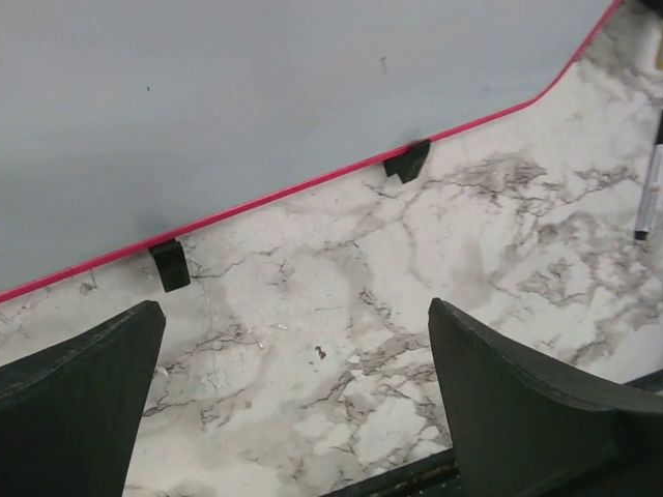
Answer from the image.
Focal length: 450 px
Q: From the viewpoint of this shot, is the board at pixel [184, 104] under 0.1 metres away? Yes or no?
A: no
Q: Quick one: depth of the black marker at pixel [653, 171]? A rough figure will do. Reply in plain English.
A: Somewhere near 0.46 metres.
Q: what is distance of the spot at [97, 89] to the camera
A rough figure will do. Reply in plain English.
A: Maybe 0.12 metres.
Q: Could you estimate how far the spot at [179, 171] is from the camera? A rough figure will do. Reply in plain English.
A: It's roughly 0.17 metres from the lens.
